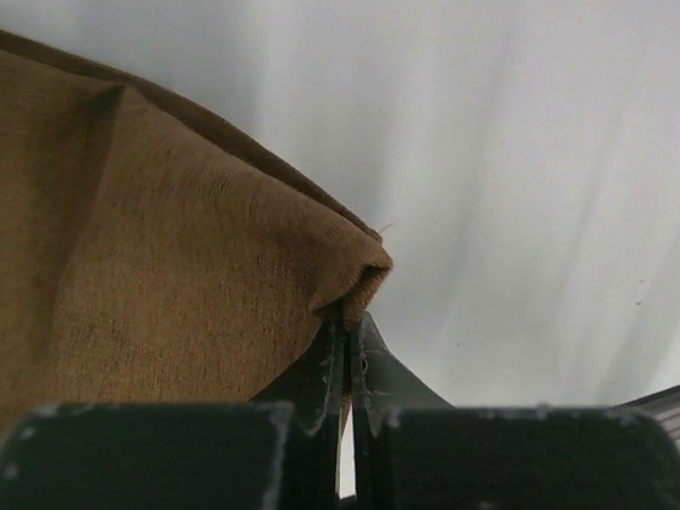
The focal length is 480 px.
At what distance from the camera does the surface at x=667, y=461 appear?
3.1 cm.
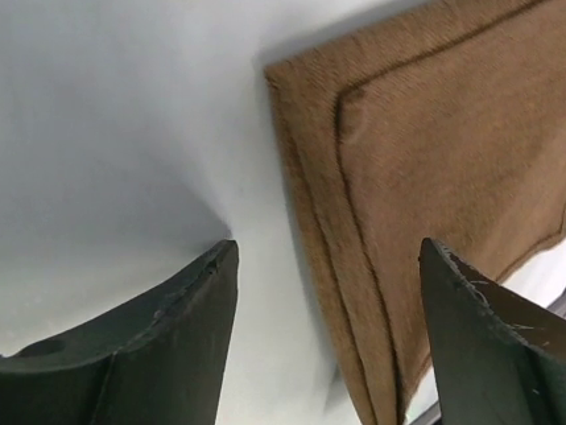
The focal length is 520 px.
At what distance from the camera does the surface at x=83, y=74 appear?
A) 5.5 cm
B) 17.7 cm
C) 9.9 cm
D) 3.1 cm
C) 9.9 cm
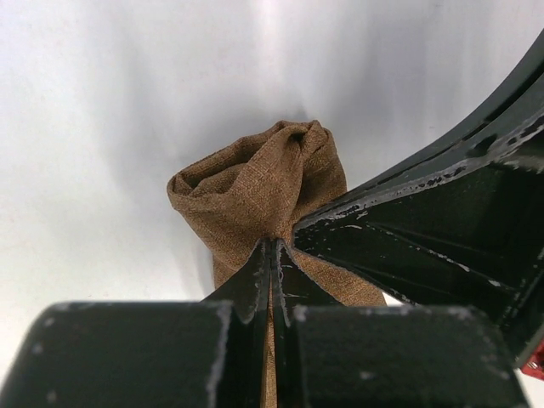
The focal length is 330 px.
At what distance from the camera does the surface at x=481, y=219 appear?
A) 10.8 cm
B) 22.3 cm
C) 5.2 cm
A) 10.8 cm
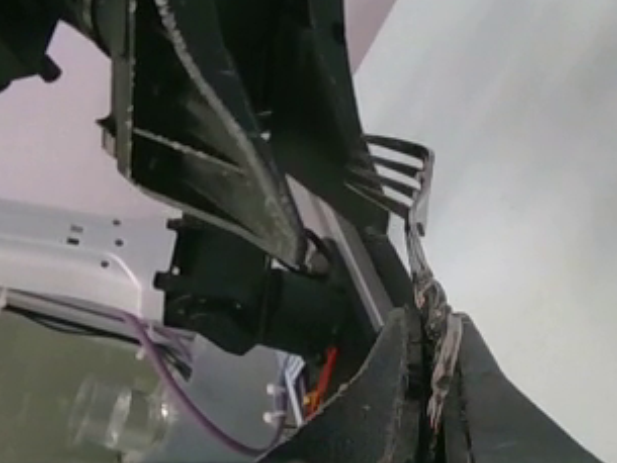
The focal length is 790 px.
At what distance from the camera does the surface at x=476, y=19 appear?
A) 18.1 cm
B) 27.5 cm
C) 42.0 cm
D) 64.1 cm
D) 64.1 cm
